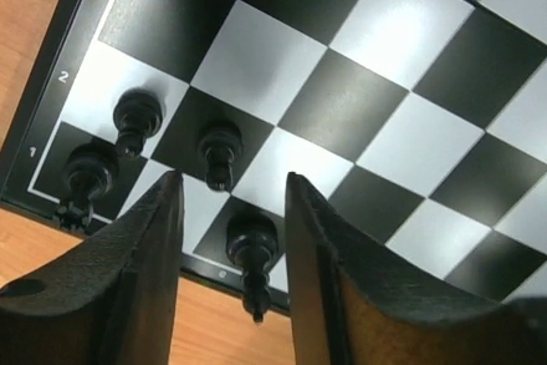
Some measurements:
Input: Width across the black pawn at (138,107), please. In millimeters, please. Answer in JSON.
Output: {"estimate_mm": 14}
